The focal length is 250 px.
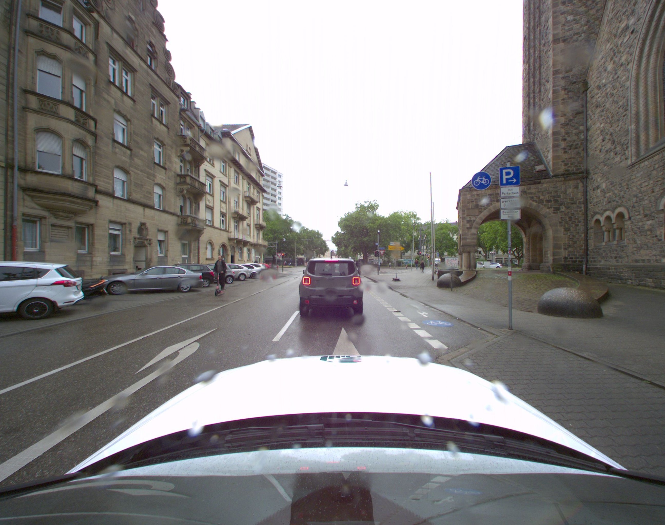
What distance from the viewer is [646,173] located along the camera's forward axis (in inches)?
436

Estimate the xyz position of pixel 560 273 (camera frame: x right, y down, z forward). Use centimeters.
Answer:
(1385, 77, 1539)

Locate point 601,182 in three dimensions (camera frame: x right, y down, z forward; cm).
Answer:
(1519, -446, 1432)

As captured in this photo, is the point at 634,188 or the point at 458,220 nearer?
the point at 634,188

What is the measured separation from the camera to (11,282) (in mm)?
6686

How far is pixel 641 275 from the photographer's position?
1125 centimetres

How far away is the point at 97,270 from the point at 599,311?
2290 centimetres

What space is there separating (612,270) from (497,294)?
8385 mm

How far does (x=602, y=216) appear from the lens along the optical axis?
14.2 meters

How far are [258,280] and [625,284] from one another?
81.8 feet

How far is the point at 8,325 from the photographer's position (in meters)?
6.38

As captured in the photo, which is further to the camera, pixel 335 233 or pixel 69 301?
pixel 335 233

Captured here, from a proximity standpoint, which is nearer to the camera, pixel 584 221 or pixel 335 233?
pixel 584 221

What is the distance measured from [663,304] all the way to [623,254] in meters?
7.40

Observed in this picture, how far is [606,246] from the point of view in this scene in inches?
545

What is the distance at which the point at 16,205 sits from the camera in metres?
11.0

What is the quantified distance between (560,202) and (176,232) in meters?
29.7

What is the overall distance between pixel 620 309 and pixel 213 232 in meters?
31.7

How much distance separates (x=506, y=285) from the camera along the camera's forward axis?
12.5 meters

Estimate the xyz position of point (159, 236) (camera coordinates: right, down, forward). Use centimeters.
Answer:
(-1459, -195, 2042)

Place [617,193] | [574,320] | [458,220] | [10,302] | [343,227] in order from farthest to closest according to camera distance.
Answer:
[343,227]
[458,220]
[617,193]
[10,302]
[574,320]

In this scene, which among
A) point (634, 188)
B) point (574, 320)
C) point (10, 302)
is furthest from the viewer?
point (634, 188)

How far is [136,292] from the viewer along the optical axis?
12776 mm
